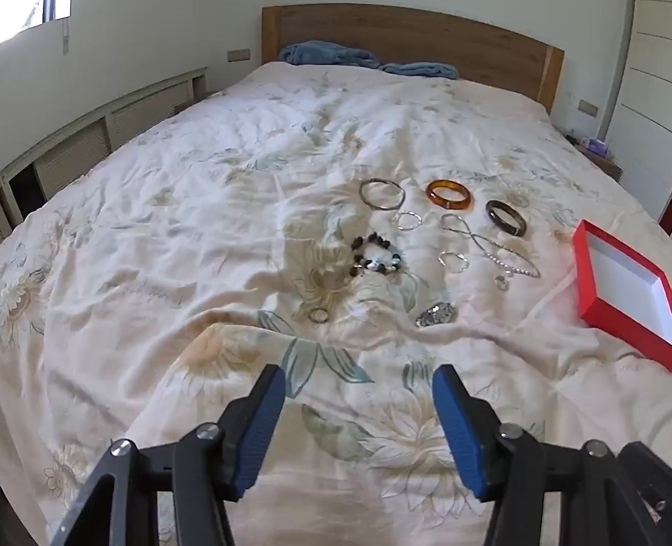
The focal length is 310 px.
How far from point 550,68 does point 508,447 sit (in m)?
2.170

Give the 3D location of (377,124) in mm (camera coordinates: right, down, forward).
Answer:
(101, -384, 742)

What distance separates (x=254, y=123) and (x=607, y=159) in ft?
6.585

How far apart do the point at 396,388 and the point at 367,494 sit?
8.6cm

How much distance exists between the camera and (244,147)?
630 millimetres

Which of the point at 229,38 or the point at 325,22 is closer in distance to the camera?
the point at 325,22

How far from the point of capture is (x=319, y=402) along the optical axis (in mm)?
212

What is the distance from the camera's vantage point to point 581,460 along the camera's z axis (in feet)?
0.166

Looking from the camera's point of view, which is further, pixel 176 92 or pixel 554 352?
pixel 176 92

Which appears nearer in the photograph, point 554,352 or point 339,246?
point 554,352

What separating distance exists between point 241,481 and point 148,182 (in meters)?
0.599

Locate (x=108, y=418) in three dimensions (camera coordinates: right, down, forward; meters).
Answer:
(-0.184, 0.111, 0.180)

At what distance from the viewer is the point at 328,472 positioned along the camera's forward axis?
175mm

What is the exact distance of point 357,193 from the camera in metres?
0.457

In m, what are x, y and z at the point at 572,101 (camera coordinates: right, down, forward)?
(1.532, -1.178, 1.404)

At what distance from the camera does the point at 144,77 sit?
4.009 feet

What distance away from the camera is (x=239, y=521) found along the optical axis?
4.65 inches

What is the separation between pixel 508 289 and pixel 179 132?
90.5 cm

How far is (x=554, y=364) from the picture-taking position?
24.7 cm

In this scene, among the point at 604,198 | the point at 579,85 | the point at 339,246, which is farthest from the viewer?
the point at 579,85

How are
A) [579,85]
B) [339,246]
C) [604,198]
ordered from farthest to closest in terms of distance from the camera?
[579,85] → [604,198] → [339,246]

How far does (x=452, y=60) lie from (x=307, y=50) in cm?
83.8

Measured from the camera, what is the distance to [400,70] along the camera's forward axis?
1.294m
